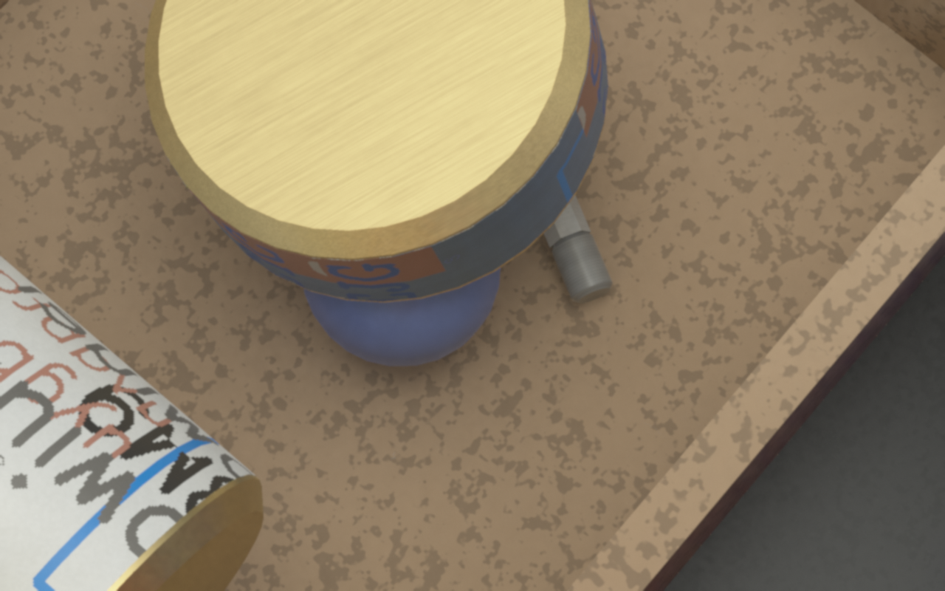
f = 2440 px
Operator: If I drew a straight line from point (895, 312) to point (218, 79), how long would it be, in centimeters? Just the number.
Robot: 15.2
Operator: Depth estimate for point (776, 267), please. (in centimeters) Just the number.
Robot: 51.5
Operator: How far does point (218, 79) lie from the point of view of this shot, in centimeters? Just the number.
Robot: 45.2
Operator: How far off is point (177, 439) from whoever took this picture, in centimeters? Just the number.
Robot: 40.9
